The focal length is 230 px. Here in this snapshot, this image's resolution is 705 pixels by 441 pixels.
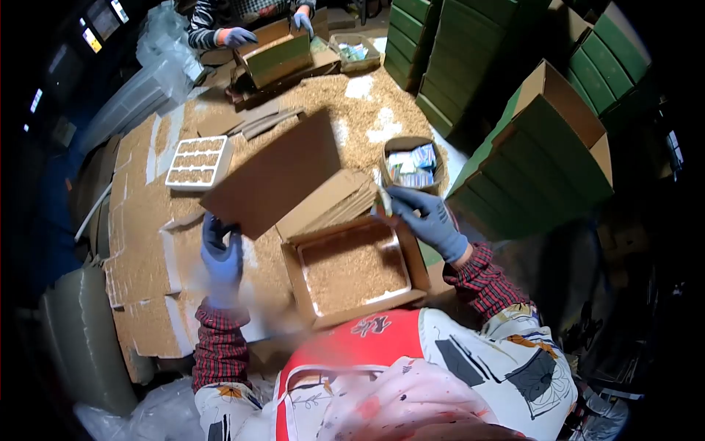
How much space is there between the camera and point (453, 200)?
2.123 ft

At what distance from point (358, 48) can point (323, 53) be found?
0.194m

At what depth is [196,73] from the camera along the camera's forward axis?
58.61 inches

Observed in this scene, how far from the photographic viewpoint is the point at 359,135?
2.570ft

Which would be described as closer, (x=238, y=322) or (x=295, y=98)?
(x=238, y=322)

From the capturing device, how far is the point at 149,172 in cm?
71.7

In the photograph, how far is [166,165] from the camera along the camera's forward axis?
772 millimetres

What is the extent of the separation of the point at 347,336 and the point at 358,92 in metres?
0.885

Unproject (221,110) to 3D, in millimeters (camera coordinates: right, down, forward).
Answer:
(-569, -494, 812)

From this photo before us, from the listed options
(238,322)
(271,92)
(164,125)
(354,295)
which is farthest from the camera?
(164,125)

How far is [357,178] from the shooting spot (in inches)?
26.63

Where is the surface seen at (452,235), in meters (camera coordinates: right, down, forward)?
(0.181, 0.026, 0.361)

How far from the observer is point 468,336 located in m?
0.245

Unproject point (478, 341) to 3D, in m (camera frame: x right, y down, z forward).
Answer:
(0.173, 0.159, 0.229)

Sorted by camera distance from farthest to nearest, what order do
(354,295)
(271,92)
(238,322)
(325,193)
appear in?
1. (271,92)
2. (325,193)
3. (354,295)
4. (238,322)

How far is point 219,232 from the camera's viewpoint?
1.074 feet

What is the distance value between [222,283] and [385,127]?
746 millimetres

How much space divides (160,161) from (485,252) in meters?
1.282

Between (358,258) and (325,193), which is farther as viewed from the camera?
(325,193)

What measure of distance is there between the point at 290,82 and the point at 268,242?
619 millimetres

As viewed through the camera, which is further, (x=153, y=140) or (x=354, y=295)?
(x=153, y=140)

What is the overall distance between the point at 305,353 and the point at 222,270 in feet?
0.600

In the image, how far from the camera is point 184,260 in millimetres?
696
